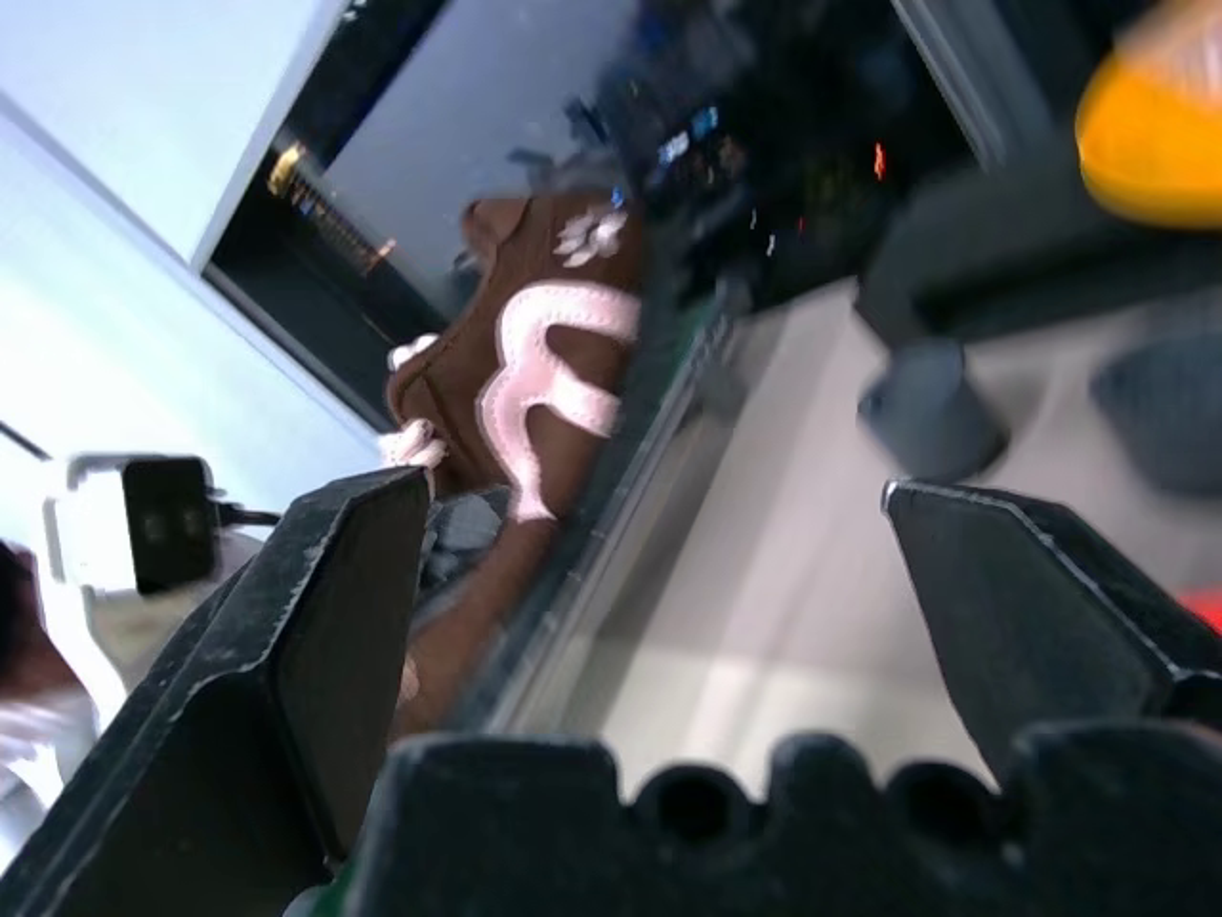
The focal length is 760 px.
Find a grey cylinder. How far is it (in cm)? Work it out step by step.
Position in the image: (927, 411)
Edge pixels: (882, 442), (974, 391)
Size in pixels = sqrt((974 - 882)^2 + (442 - 391)^2) = 105 px
Real size: about 5.5 cm
Distance from the camera = focal length * real size / size in pixels = 760 * 5.5 / 105 = 39.8 cm
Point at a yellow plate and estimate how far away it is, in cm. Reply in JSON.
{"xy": [1152, 104], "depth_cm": 35.9}
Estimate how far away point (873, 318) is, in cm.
50.5
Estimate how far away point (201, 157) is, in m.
1.178
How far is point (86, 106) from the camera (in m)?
1.174
